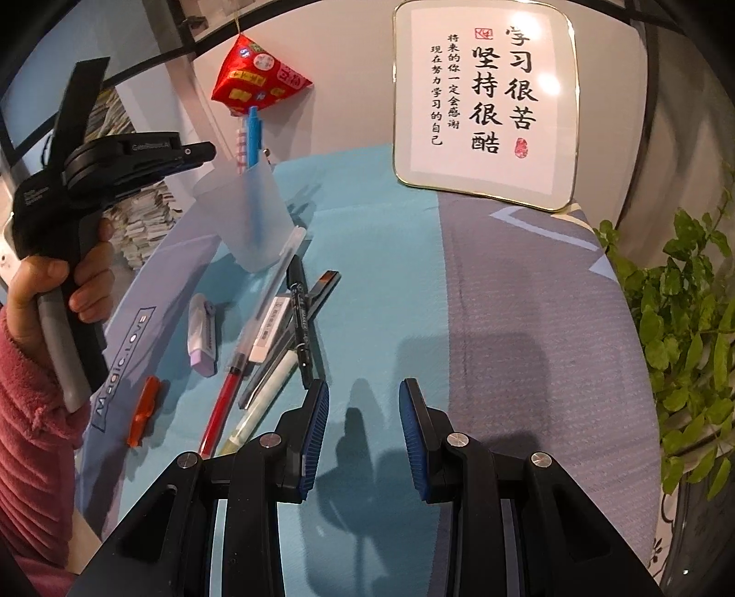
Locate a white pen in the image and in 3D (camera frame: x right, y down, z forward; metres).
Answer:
[267, 395], at (-0.062, 0.052, 0.167)

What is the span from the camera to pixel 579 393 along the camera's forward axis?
130 millimetres

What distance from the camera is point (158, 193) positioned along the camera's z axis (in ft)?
2.633

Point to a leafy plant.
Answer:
(680, 321)

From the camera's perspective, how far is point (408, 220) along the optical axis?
0.826 feet

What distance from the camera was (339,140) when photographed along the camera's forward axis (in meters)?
0.572

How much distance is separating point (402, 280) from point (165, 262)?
1.093ft

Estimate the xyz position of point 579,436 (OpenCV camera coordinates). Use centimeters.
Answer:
(12.2, 7.0, 11.5)

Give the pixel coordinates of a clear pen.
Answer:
[276, 284]

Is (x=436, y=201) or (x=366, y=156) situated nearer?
(x=436, y=201)

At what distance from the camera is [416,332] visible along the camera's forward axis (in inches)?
7.15

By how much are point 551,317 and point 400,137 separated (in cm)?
23.3

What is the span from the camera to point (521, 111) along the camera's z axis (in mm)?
186

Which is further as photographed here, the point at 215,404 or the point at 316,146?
the point at 316,146

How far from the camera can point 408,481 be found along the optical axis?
5.04 inches

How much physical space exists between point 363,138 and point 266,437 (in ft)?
2.140

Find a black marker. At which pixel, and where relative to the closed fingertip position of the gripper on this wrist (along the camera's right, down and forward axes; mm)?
(299, 312), offset (-48, -38, 68)

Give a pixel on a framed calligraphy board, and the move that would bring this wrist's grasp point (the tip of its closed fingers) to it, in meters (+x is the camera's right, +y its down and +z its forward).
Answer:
[483,100], offset (0.113, -0.243, 0.070)

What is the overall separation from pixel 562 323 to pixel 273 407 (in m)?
0.202

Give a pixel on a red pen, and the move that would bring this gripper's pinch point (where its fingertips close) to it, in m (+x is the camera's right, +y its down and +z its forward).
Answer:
[225,400], offset (-0.098, 0.024, 0.044)

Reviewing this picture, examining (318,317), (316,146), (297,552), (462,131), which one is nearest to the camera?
(297,552)

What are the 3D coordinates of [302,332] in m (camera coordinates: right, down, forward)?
(-0.042, 0.013, 0.187)

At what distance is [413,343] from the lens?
0.177 meters
